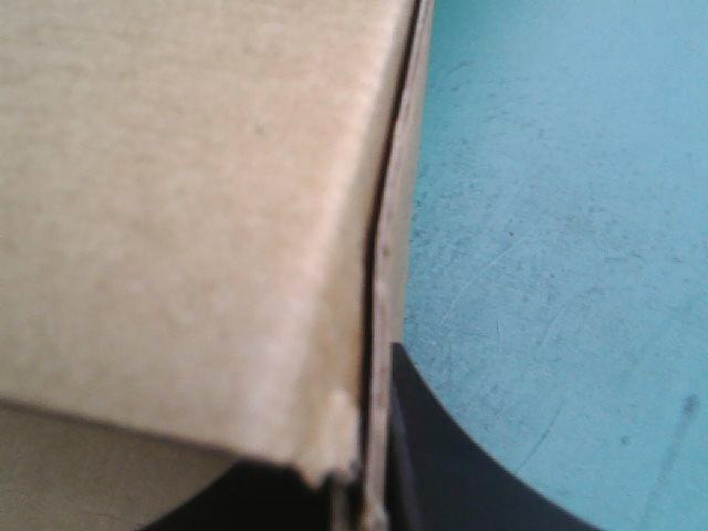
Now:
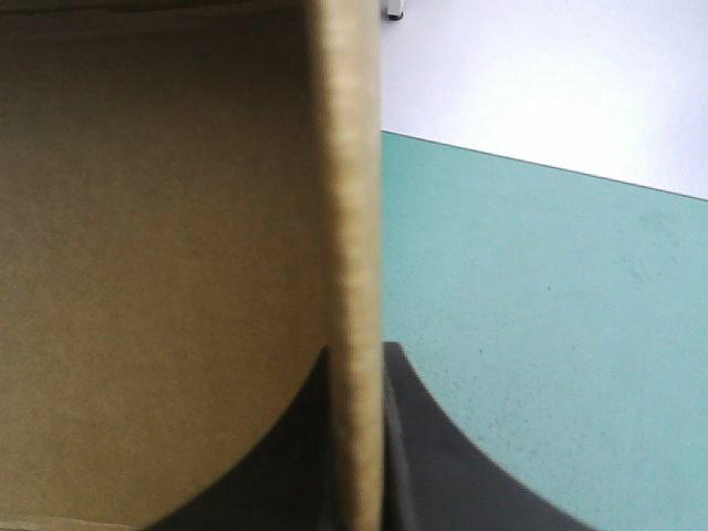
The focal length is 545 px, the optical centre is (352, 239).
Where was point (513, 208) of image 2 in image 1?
out of view
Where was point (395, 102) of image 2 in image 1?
out of view
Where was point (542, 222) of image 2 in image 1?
out of view
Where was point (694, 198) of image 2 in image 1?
out of view
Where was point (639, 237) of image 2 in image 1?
out of view
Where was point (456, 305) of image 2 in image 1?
[656, 96]
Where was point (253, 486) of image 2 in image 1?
on the gripper
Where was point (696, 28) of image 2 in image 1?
out of view
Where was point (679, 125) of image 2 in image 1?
out of view
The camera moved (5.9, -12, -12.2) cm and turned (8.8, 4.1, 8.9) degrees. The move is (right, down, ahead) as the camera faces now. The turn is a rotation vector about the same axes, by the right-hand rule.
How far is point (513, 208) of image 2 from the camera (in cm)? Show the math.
In image 1: out of view, so can't triangulate
Depth by eye ~ 54.2 cm
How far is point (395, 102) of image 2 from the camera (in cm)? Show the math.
In image 1: out of view, so can't triangulate
Depth by eye ~ 63.0 cm
